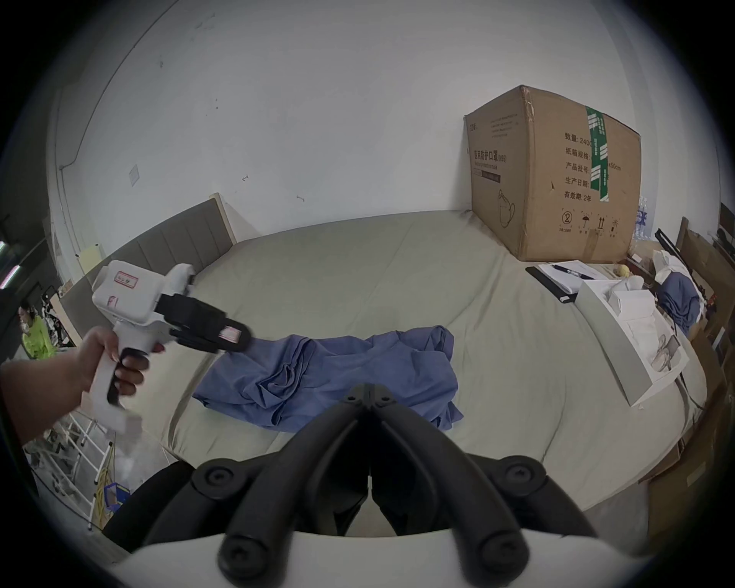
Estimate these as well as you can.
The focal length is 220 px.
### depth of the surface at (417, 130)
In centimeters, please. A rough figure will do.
Approximately 84 centimeters.

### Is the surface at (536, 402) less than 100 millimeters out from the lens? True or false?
False

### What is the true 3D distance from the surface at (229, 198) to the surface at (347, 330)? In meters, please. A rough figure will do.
The distance is about 1.34 meters.

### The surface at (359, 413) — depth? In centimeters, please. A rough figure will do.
Looks like 8 centimeters.

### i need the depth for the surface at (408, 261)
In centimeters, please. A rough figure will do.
I'd estimate 62 centimeters.

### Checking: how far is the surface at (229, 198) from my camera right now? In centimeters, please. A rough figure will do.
I'd say 116 centimeters.

